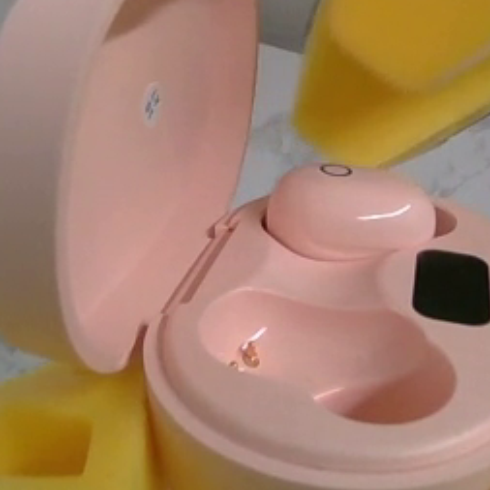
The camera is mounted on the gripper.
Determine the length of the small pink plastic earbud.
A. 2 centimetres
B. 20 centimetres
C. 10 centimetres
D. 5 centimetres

A

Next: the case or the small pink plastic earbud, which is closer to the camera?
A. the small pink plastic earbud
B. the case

B

